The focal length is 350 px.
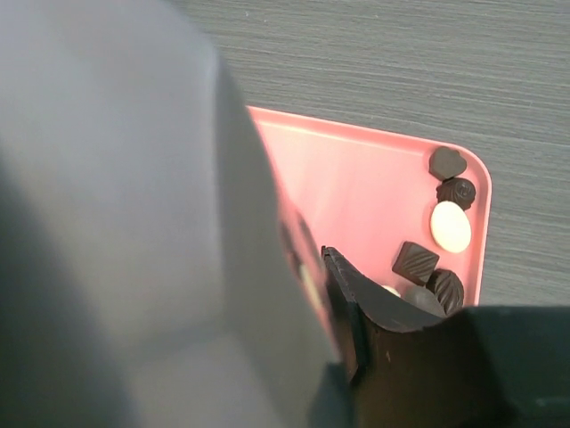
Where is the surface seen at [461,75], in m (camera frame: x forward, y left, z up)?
(0.311, -0.158, 0.124)

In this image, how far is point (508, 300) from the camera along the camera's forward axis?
0.26 meters

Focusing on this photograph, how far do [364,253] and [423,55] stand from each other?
0.20m

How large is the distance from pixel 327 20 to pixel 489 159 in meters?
0.20

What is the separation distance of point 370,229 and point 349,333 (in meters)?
0.21

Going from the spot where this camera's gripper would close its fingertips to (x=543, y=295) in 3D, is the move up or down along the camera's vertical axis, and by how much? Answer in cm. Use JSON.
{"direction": "down", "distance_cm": 4.3}

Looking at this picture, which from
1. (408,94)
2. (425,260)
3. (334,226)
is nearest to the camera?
(425,260)

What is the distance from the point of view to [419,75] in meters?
0.32

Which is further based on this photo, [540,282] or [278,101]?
[278,101]

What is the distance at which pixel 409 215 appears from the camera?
27.8 cm

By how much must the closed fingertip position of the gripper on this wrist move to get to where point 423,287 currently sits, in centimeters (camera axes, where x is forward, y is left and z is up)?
(10.5, -10.3, -3.6)

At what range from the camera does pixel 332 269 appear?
114 millimetres

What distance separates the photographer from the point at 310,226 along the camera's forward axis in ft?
0.93

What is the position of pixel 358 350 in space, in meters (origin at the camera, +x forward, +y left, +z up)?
(0.070, -0.015, -0.028)

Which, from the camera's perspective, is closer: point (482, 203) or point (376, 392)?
point (376, 392)

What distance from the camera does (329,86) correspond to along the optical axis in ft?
1.05

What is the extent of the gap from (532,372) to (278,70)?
335 mm

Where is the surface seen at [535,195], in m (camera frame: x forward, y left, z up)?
(0.277, -0.200, 0.014)

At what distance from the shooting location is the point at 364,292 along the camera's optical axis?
0.304ft

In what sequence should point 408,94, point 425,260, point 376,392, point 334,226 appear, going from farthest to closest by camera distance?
point 408,94 > point 334,226 > point 425,260 > point 376,392

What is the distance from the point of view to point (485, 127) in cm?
29.6

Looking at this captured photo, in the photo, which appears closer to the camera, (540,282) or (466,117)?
(540,282)

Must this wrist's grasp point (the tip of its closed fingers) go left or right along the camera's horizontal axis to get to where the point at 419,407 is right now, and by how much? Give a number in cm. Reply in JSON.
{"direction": "right", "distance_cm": 2.1}

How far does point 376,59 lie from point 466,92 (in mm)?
86

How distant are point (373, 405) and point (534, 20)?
396mm

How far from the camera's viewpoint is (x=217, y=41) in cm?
34.4

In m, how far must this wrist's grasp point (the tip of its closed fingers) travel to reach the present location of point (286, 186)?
0.15
